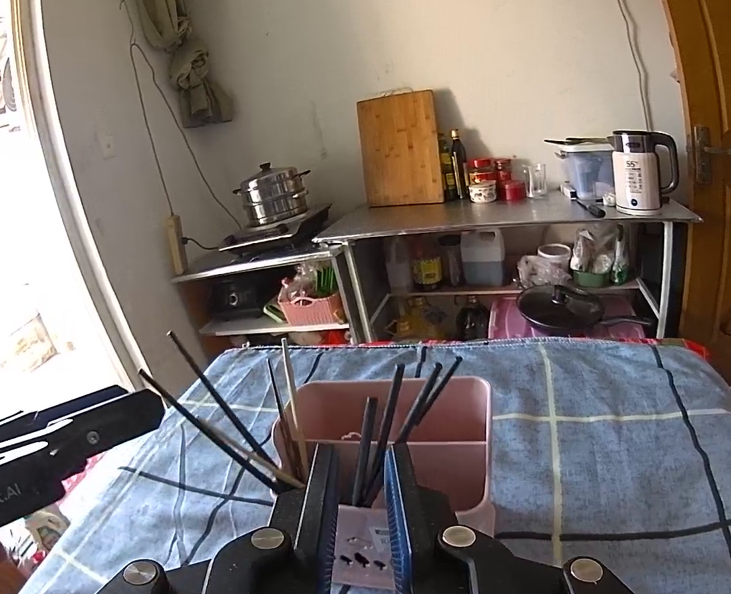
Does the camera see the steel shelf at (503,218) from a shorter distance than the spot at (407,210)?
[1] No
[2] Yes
2
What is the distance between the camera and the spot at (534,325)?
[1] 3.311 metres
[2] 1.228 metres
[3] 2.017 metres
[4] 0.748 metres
2
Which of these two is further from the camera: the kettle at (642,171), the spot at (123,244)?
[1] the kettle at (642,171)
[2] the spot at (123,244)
2
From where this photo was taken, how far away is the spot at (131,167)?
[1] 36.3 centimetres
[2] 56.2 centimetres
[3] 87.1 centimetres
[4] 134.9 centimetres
4
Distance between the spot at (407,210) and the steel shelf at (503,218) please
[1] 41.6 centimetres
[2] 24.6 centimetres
1
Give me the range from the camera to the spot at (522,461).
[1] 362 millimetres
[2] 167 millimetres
1
